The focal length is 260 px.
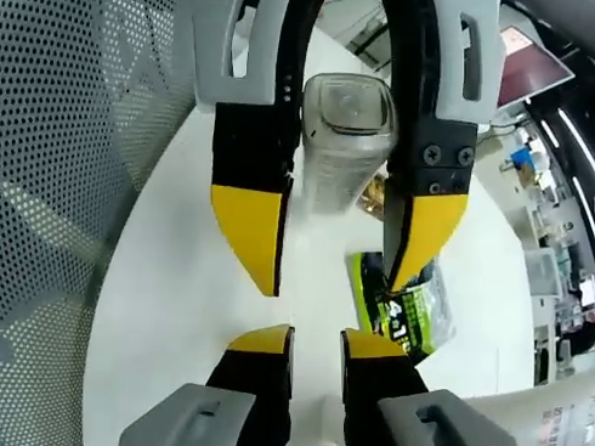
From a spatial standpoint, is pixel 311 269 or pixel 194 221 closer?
pixel 194 221

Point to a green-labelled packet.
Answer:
(408,314)

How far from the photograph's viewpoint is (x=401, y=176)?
0.07 metres

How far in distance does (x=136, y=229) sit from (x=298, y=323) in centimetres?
11.5

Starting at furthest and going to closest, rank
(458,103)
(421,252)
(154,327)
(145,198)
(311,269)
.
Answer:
(311,269), (145,198), (154,327), (421,252), (458,103)

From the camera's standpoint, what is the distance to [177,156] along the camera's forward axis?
153 mm

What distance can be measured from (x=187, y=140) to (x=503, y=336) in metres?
0.63

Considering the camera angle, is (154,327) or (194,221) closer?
(154,327)

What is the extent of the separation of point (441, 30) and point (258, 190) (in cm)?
6.8

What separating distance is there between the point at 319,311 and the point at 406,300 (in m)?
0.10

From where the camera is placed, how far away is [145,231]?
0.418 ft

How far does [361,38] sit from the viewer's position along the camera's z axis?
1.38 metres

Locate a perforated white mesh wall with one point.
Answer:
(50, 150)

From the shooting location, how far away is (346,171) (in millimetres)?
80

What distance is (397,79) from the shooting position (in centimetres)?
6.7

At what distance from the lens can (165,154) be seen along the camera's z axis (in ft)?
0.49

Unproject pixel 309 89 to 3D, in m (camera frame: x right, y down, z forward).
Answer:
(0.003, -0.040, 0.069)

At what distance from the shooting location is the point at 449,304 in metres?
0.27

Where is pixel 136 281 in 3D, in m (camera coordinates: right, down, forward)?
(-0.087, 0.032, 0.116)
